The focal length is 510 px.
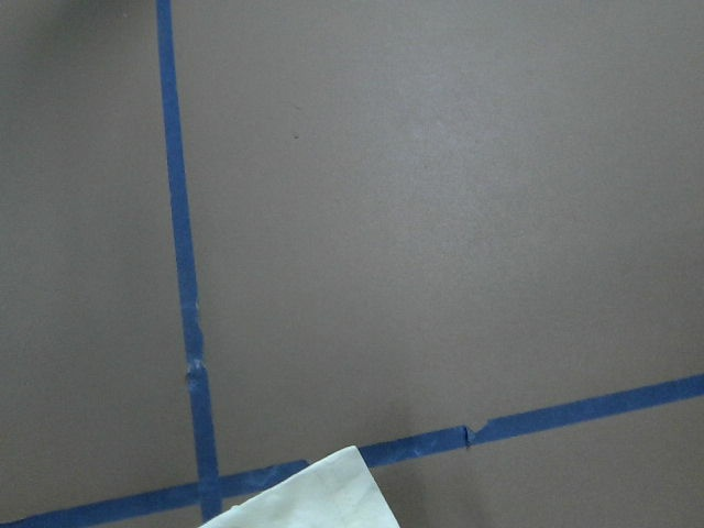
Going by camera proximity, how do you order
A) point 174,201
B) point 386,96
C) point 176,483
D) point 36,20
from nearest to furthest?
point 176,483, point 174,201, point 386,96, point 36,20

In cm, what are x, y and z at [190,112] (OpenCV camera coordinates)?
(-10.2, -9.4, 31.8)

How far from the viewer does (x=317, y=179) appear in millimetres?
298

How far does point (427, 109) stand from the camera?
0.312 m

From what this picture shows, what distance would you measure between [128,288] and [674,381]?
28.7 centimetres

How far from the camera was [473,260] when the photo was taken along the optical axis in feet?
0.908

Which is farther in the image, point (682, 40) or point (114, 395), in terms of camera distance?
point (682, 40)

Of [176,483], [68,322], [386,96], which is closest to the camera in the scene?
[176,483]

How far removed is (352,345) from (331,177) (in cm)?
10.0

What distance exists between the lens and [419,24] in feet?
1.103

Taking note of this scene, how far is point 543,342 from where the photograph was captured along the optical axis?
260mm

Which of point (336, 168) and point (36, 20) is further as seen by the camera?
point (36, 20)

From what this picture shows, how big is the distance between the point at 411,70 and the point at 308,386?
0.205 metres

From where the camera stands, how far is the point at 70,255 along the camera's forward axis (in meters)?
0.288

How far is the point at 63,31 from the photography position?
34.7 centimetres

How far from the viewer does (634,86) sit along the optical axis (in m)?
0.312

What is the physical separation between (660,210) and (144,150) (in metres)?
0.302

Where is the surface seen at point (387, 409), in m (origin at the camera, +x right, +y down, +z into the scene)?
(0.017, 0.073, 0.251)

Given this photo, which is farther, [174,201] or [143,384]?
[174,201]

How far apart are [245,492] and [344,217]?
0.493 ft

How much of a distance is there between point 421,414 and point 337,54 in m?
0.229

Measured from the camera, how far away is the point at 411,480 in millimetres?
239

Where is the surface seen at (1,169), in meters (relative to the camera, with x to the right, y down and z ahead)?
(-0.215, -0.057, 0.310)
